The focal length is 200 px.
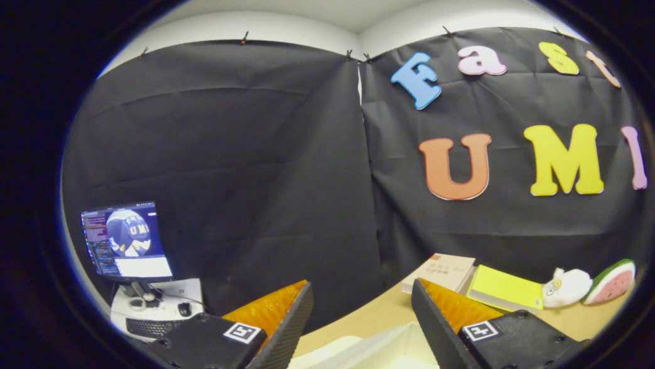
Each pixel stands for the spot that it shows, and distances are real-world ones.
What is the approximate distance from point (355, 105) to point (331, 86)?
19.6 cm

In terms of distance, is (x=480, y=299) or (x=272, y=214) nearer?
(x=480, y=299)

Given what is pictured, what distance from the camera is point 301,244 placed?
84.1 cm

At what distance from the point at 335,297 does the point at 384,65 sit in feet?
5.267

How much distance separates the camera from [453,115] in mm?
760

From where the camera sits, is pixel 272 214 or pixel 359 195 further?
pixel 359 195

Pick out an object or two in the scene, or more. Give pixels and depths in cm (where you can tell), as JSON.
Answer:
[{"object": "monitor", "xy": [125, 240]}, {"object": "tan book", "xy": [441, 270], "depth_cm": 47.1}, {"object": "watermelon-slice toy", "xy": [613, 281]}, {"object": "white plush toy", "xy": [566, 286]}, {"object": "yellow-green book", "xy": [506, 288], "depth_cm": 29.8}, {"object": "wooden table", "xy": [381, 314], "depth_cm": 46.8}]

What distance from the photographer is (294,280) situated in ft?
2.606

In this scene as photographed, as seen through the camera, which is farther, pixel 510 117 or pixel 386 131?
pixel 386 131

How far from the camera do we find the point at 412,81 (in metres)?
0.932

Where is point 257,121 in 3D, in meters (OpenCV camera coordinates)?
(-0.321, -0.325, 0.830)

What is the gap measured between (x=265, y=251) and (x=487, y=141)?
107.5 centimetres

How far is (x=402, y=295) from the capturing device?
1.794 feet

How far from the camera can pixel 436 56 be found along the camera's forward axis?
2.557 ft

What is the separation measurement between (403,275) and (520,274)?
62.0 cm

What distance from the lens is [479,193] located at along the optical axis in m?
0.660

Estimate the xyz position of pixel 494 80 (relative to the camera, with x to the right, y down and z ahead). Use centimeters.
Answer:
(71.6, -58.8, 55.4)

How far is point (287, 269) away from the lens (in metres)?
0.795
